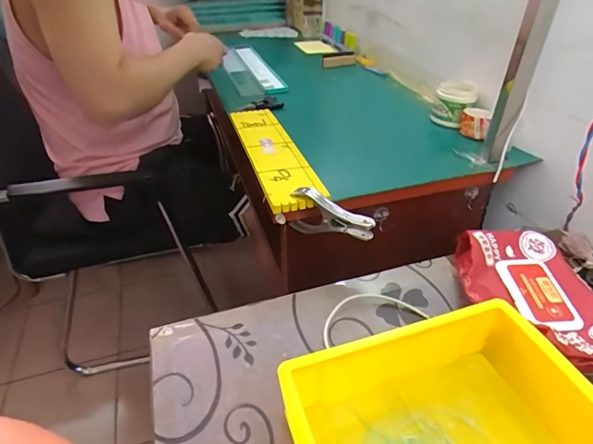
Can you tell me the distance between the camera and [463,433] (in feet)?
1.183

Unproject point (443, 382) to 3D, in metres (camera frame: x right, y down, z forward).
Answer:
(0.146, 0.160, 0.396)

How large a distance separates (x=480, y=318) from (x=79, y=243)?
90.5 cm

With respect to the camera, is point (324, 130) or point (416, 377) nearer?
point (416, 377)

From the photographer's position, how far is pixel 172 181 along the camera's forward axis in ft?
3.001

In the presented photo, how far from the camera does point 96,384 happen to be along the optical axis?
1.200m

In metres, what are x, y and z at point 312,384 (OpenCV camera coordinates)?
(0.015, 0.147, 0.361)

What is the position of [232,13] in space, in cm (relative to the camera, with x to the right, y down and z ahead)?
(-21.8, -70.8, 135.7)

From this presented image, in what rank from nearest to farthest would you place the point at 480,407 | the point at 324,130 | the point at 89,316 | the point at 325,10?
the point at 480,407
the point at 324,130
the point at 325,10
the point at 89,316

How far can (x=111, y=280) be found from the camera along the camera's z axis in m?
1.514

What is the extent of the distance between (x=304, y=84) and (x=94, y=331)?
4.079 ft

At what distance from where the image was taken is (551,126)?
58.9cm

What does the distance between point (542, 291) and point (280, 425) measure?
0.319m

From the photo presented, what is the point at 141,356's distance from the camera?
121.3 centimetres

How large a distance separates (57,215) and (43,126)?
215mm

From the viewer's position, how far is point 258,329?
0.465m

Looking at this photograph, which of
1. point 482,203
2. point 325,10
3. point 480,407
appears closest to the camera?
point 480,407

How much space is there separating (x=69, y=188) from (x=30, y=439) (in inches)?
26.61

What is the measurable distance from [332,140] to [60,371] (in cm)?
108.3

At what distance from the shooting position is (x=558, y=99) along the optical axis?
0.564 meters

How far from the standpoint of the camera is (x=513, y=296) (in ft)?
1.472

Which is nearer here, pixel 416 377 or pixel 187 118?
pixel 416 377

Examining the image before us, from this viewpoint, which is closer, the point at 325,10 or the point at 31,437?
the point at 31,437
